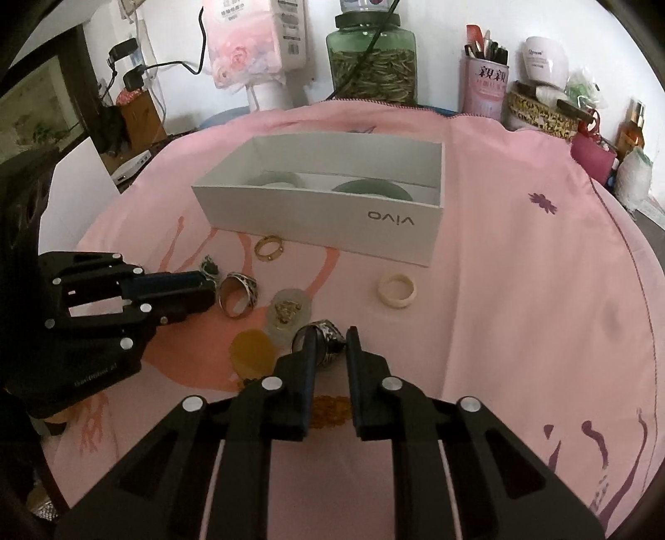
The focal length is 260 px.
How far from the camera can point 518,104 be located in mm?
198

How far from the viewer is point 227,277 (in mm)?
160

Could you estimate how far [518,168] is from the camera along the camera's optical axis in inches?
8.58

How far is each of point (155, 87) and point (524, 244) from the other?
0.807 meters

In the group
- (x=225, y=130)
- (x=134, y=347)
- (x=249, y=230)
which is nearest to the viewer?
(x=134, y=347)

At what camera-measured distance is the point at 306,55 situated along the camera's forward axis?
0.308 metres

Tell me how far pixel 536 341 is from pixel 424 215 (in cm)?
10.1

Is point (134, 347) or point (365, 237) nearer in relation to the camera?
point (134, 347)

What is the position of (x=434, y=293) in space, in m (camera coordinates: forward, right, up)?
(0.142, 0.062, -0.013)

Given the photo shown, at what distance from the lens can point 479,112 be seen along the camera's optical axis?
0.246m

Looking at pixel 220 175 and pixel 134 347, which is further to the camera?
pixel 220 175

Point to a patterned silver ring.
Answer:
(326, 342)

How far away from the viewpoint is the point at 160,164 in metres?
0.335

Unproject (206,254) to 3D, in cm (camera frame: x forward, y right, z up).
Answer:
(19.2, -10.2, 1.4)

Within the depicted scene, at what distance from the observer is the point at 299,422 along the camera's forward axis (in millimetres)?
64

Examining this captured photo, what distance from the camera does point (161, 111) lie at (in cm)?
48.2

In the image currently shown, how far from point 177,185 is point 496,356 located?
0.380 meters

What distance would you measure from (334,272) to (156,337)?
13.5cm

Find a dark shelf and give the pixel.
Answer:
(54,108)
